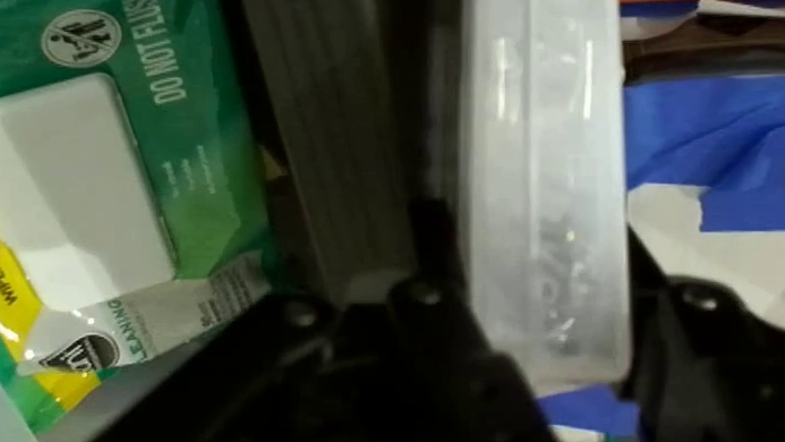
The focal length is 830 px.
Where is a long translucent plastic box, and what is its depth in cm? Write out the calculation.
Pixel: (544, 75)
Opposite edges: (461, 79), (623, 74)
Apparent size = sqrt((623 - 461)^2 + (79 - 74)^2) = 162 px
Real size: about 2.8 cm
Depth = focal length * real size / apparent size = 830 * 2.8 / 162 = 14.3 cm
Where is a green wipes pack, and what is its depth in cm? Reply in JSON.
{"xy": [74, 144], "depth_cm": 34.1}
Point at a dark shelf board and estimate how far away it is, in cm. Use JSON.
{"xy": [313, 18], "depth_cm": 16.2}
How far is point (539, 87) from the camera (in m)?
0.14
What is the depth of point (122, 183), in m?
0.35
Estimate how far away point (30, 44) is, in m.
0.32
